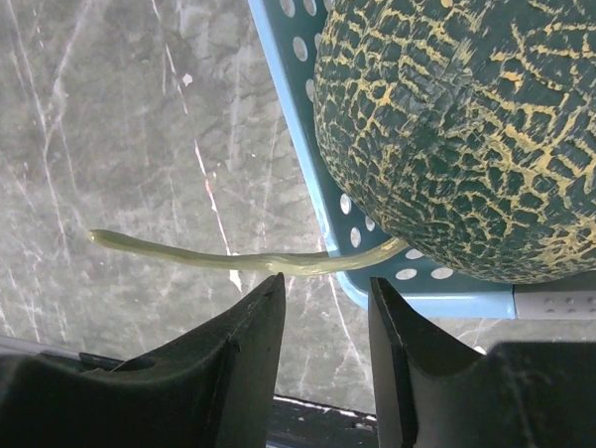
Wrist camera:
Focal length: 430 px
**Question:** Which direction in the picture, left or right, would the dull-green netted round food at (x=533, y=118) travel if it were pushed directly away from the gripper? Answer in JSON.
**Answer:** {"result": "right"}

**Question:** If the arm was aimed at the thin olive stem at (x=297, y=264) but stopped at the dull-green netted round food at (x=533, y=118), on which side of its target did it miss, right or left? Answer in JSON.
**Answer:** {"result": "right"}

